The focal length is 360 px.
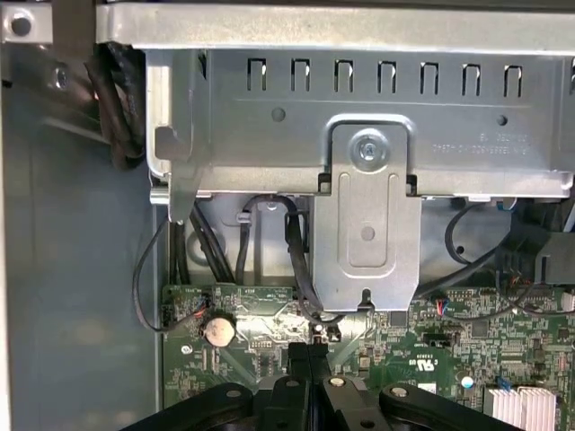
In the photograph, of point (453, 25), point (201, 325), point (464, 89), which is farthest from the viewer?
point (201, 325)

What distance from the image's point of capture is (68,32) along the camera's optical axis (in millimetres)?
88

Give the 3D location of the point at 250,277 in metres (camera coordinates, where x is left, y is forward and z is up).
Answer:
(0.025, 0.258, -0.042)

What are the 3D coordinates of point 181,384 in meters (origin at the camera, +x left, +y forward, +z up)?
(0.072, 0.247, -0.115)

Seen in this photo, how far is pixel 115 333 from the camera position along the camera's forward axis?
0.592ft

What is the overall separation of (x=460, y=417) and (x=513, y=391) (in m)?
0.205

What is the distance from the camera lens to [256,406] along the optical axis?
0.108 meters

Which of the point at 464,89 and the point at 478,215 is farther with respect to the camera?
the point at 478,215

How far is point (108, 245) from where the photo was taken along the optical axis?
6.75 inches

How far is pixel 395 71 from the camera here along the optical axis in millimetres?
156

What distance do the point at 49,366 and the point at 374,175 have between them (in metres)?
0.148

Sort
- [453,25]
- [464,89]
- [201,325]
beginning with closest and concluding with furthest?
[453,25]
[464,89]
[201,325]

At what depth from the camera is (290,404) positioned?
99 mm

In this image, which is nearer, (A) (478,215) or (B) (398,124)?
(B) (398,124)

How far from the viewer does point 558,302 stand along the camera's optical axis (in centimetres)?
24.9

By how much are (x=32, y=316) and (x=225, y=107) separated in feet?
0.351

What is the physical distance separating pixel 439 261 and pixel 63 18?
0.829ft

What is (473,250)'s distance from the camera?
10.19 inches

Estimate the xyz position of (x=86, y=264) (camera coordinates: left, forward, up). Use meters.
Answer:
(0.086, 0.153, -0.019)

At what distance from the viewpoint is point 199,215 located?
24.5cm

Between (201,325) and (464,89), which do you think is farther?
(201,325)

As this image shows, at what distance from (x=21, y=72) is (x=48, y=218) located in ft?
0.160

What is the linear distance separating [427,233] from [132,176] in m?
0.200
